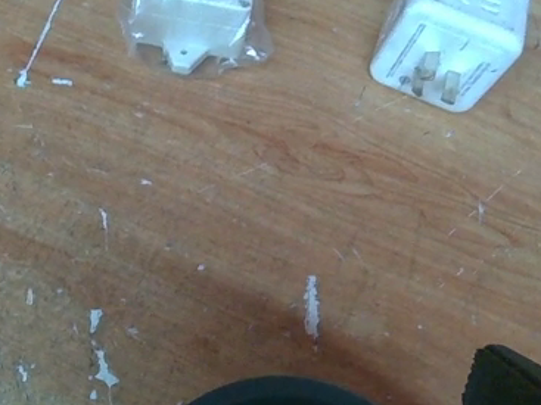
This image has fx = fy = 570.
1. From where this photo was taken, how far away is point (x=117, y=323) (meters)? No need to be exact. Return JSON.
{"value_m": 0.22}
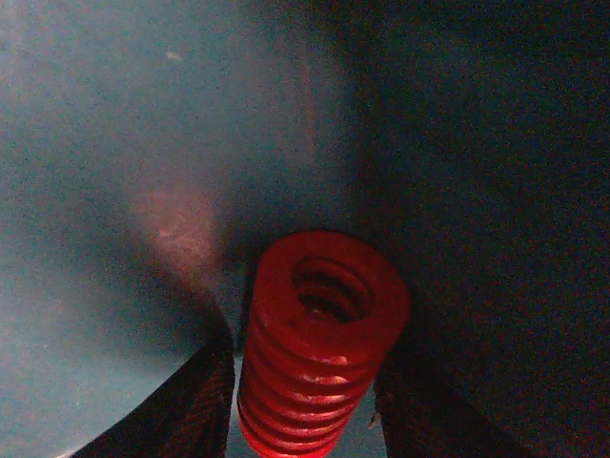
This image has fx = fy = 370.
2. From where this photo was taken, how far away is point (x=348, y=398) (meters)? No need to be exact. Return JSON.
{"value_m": 0.07}
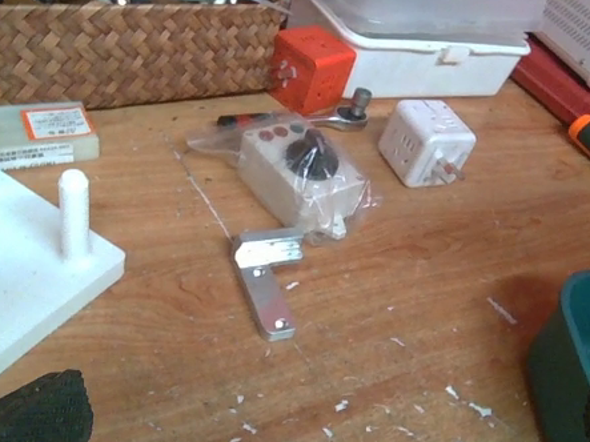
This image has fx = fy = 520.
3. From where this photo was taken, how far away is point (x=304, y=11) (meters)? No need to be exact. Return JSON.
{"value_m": 0.54}
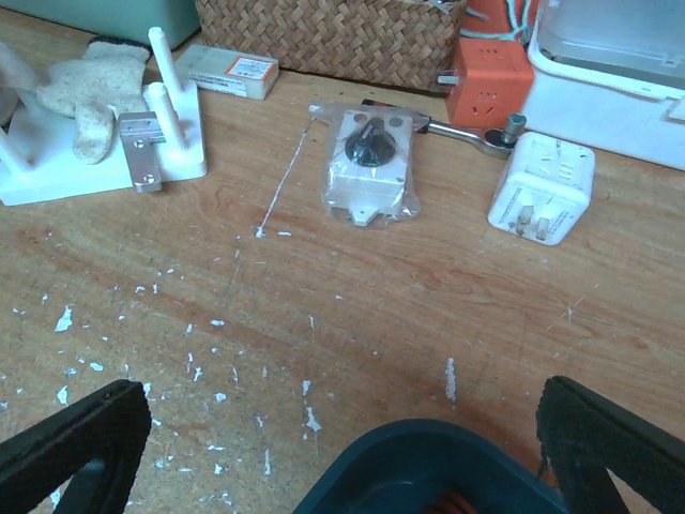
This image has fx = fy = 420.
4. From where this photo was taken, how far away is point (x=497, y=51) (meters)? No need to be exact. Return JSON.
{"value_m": 0.37}
